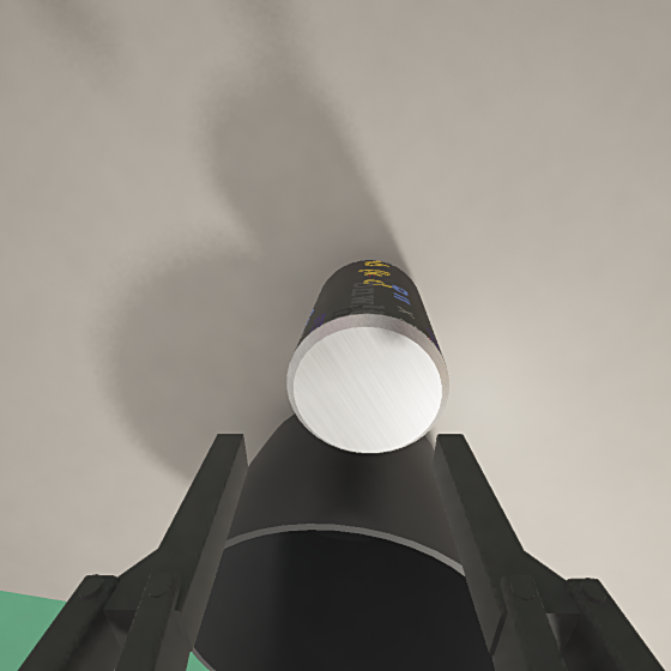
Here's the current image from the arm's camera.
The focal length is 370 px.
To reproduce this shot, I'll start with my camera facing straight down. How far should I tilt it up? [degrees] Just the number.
25

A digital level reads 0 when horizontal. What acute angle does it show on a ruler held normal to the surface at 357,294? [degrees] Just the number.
0

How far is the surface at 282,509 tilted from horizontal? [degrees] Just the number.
88

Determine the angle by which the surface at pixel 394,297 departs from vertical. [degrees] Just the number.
0

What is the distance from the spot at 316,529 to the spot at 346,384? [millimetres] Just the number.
74

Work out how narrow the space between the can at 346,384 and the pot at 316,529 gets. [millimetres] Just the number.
26

